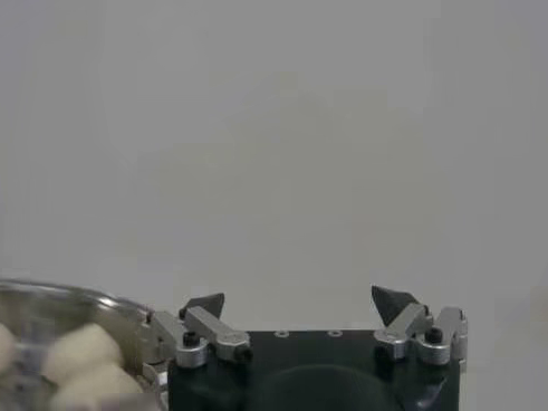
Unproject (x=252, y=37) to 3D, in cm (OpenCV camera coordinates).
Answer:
(-3.7, -29.9, 66.1)

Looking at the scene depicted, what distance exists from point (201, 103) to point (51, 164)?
0.35 m

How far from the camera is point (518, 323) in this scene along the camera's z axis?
461 millimetres

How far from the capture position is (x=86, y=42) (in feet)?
2.70

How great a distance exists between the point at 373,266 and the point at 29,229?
687 mm

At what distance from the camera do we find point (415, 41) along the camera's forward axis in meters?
0.55

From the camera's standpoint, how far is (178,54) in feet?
2.40

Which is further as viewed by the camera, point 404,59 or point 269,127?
point 269,127

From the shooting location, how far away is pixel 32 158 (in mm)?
797

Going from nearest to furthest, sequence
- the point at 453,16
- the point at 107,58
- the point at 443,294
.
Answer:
the point at 443,294
the point at 453,16
the point at 107,58

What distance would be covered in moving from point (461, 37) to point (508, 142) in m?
0.17

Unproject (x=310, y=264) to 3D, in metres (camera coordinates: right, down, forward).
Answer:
(0.056, 0.088, 0.552)

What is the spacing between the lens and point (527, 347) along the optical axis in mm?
455

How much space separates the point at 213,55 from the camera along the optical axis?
27.38 inches

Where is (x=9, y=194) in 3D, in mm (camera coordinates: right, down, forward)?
(-565, -22, 793)

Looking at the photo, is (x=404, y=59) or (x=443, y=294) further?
(x=404, y=59)

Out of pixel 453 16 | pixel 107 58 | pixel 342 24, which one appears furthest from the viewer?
pixel 107 58

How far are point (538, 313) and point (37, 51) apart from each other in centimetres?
108.8

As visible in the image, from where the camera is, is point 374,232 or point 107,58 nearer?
point 374,232

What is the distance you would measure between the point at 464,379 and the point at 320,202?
1.009ft

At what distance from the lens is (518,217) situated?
0.48 metres

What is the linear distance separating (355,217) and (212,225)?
0.26 meters

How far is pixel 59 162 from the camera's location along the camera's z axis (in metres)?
0.78
